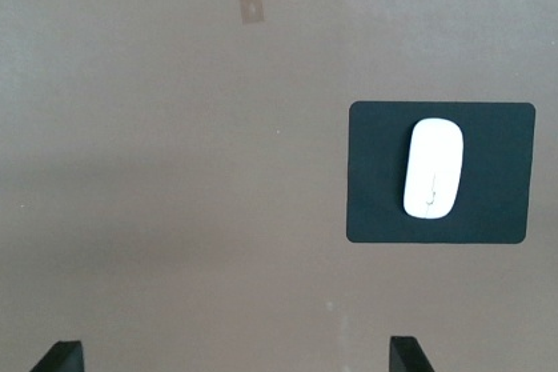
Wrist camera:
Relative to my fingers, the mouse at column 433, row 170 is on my right.
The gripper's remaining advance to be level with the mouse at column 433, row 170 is sixteen inches.
